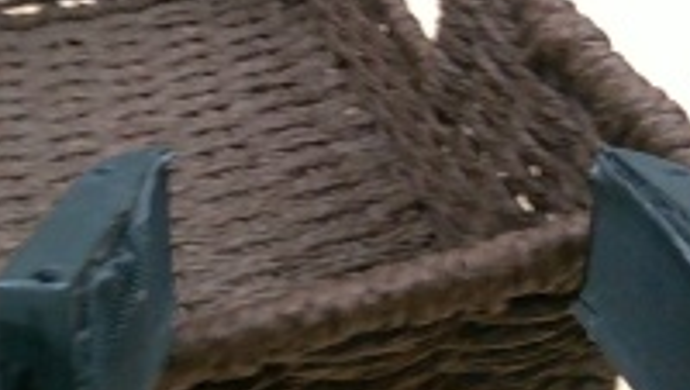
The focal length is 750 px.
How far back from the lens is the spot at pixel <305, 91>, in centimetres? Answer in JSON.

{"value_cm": 28.1}

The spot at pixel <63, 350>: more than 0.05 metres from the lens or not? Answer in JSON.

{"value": true}

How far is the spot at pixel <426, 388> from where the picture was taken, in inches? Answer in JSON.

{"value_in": 5.9}

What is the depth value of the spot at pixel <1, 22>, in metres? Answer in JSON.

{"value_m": 0.325}

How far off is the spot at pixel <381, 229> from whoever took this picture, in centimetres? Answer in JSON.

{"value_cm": 24.5}

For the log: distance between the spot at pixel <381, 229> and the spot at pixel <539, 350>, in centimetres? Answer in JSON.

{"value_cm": 9.2}

